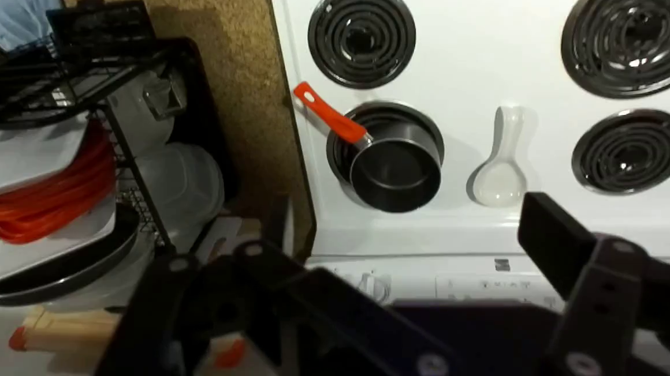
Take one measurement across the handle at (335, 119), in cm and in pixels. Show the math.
True size ≈ 16.9 cm
Edge pixels: (295, 87), (360, 139)
Apparent size = √((360 − 295)² + (139 − 87)²) = 83 px
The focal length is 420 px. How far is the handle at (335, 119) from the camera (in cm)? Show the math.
Depth = focal length × true size / apparent size = 420 × 16.9 / 83 = 85.5 cm
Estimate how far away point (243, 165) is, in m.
1.04
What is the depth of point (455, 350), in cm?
7.5
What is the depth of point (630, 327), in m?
0.08
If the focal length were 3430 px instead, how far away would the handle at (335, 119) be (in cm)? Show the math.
Depth = focal length × true size / apparent size = 3430 × 16.9 / 83 = 698.4 cm
